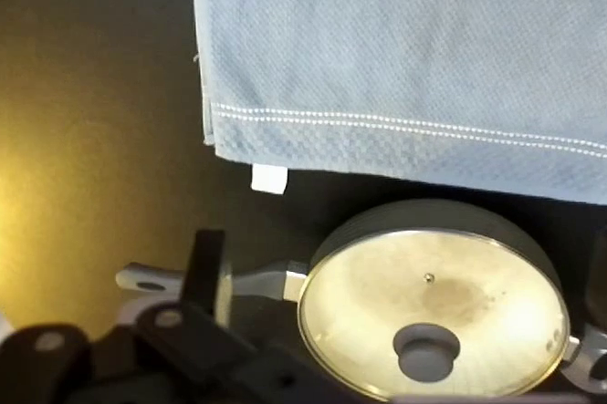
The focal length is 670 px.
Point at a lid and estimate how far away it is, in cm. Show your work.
Location: (432, 311)
Endpoints: (299, 315), (565, 311)
Apparent size = √((565 − 299)² + (315 − 311)²) = 266 px
Real size ≈ 25.9 cm
Depth = focal length × real size / apparent size = 670 × 25.9 / 266 = 65.2 cm
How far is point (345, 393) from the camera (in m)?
0.09
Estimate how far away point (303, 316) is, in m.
0.70
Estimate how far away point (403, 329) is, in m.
0.66
